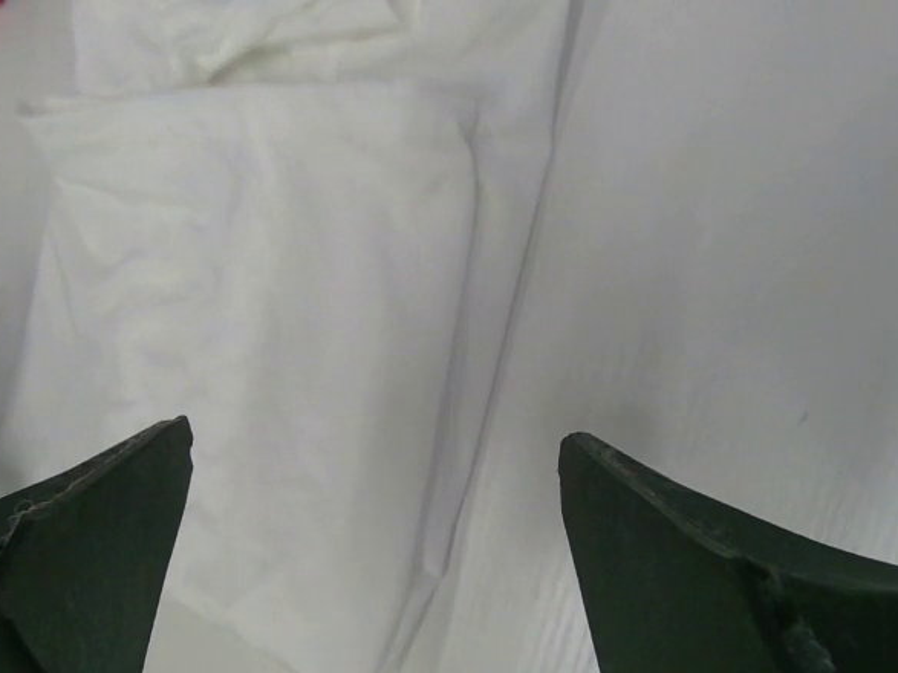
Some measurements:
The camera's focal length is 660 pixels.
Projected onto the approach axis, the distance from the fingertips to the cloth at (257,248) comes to 13.6 cm.
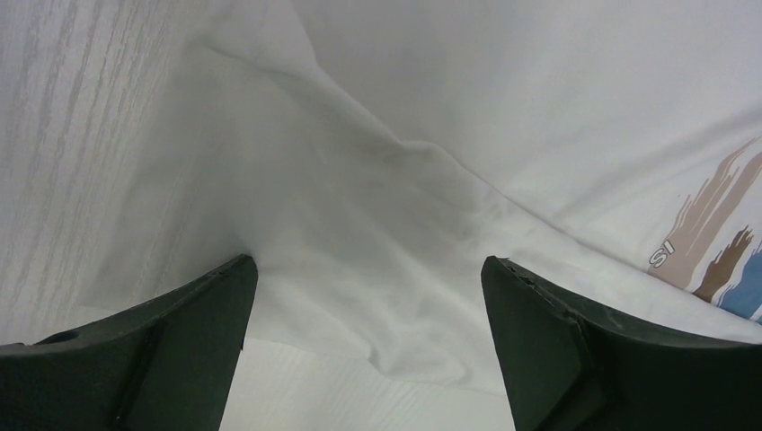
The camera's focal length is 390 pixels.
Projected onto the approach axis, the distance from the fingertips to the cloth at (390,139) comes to 2.9 cm.
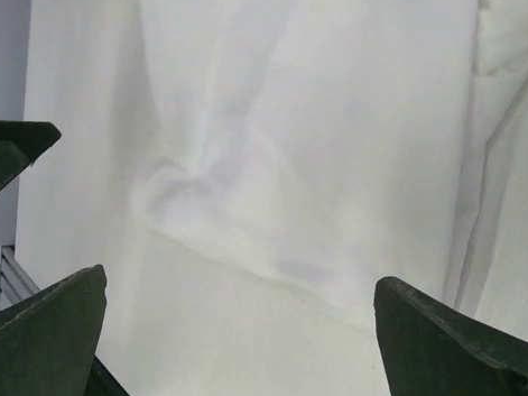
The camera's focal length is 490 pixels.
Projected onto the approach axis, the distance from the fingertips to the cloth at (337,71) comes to 12.5 cm.
